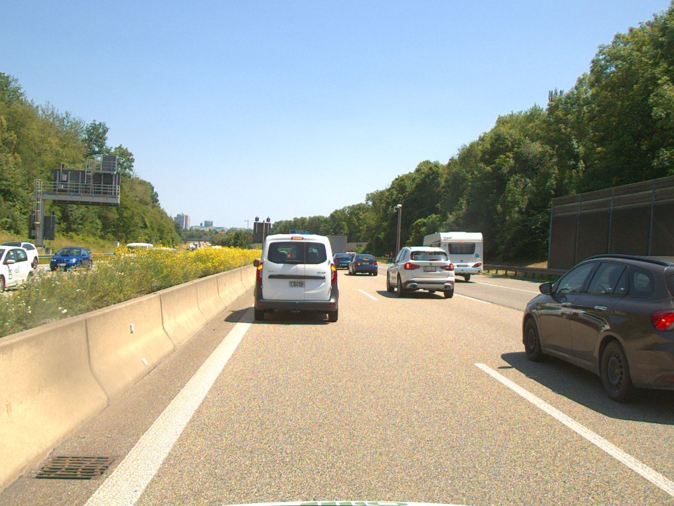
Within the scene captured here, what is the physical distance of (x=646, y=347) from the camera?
674cm

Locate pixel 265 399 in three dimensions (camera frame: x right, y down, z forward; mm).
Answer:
(-735, 1433, 6988)

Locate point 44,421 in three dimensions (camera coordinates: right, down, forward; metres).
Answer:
(-2.15, 1.19, 4.96)

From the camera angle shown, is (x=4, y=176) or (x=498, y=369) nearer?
(x=498, y=369)

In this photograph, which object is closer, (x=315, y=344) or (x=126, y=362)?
(x=126, y=362)

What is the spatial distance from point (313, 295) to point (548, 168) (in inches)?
2218

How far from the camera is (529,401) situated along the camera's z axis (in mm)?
7082

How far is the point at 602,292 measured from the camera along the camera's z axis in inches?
310

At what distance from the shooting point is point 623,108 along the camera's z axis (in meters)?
44.1

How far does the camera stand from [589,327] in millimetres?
8091

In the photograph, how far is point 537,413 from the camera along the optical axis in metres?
6.52

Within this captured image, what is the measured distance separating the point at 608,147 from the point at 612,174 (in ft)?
10.3

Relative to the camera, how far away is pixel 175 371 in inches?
329

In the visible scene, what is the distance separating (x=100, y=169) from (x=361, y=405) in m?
68.9

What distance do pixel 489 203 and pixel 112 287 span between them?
68201mm

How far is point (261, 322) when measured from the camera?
14.1 metres

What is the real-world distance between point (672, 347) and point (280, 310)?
833cm

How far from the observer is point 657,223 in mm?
30152

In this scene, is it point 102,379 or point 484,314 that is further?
point 484,314

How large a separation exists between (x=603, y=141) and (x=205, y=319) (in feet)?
122

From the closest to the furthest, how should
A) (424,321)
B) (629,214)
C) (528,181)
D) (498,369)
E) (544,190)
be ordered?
(498,369) → (424,321) → (629,214) → (544,190) → (528,181)

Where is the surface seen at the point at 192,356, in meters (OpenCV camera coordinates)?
(-2.05, 1.40, 9.59)

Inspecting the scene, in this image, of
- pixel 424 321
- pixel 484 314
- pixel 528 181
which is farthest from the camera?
pixel 528 181
